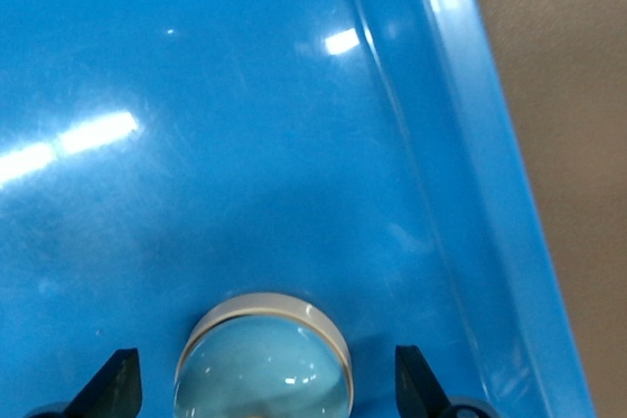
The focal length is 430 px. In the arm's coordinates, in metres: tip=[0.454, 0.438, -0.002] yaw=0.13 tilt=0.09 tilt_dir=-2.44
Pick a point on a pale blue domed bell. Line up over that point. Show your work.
Pale blue domed bell: pixel (263, 392)
Spot straight below the gripper: (267, 354)
Offset right in the picture ≈ 0.003 m
Offset up in the picture ≈ 0.008 m, after correcting for the viewing angle (in raw pixels, the point is below the landing spot)
Picture right, in the arm's axes = (cos(yaw), sin(yaw)) = (cos(0.13), sin(0.13)) = (0.992, 0.130)
Picture up, in the arm's axes = (-sin(yaw), cos(yaw)) = (-0.130, 0.992)
Move = offset right × picture right + offset up × picture up = 0.003 × (0.992, 0.130) + 0.008 × (-0.130, 0.992) = (0.002, 0.008) m
Goal = tip + move = (0.454, 0.438) + (0.002, 0.008) = (0.456, 0.446) m
Length of the move = √(0.002² + 0.008²) = 0.008 m
Lined up before moving (within 0.02 m)? 0.008 < 0.02, so yes
